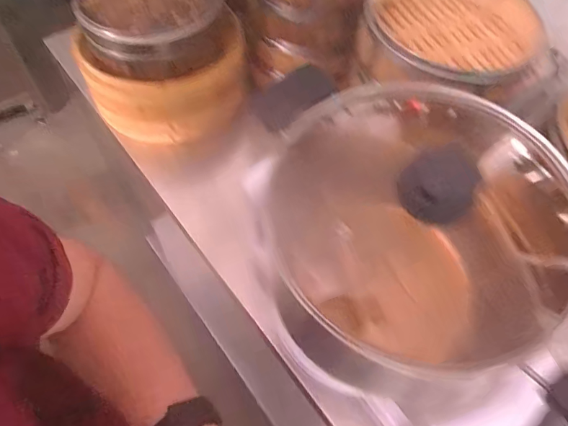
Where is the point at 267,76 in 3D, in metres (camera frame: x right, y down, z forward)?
(-0.029, -0.242, 0.724)

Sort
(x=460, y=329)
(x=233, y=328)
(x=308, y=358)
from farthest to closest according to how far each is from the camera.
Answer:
(x=233, y=328) → (x=308, y=358) → (x=460, y=329)

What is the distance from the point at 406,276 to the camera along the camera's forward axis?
515 millimetres

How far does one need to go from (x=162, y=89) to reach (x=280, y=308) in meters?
0.359

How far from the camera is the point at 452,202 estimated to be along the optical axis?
32.3 centimetres

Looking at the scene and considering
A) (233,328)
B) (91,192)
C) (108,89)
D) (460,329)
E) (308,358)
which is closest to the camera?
(460,329)

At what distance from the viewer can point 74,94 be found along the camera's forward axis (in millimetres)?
1860

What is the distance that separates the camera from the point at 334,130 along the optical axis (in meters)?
0.452

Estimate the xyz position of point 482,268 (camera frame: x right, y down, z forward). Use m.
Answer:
(0.229, 0.064, 0.482)

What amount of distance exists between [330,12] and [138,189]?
5.294ft

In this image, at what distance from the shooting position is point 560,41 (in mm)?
1101

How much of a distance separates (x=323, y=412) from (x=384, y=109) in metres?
0.370

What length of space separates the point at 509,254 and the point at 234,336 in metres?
1.353

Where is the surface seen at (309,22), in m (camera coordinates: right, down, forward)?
(0.038, -0.287, 0.616)

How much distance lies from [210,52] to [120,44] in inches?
5.06

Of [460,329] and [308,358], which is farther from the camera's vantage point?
[308,358]

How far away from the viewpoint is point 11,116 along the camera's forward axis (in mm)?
1928

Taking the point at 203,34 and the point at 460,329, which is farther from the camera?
the point at 203,34

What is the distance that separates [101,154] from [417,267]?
6.044ft

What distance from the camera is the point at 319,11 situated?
0.600 meters

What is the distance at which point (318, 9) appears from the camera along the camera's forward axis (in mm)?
596

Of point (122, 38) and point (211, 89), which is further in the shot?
point (211, 89)

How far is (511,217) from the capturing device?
49.0 centimetres
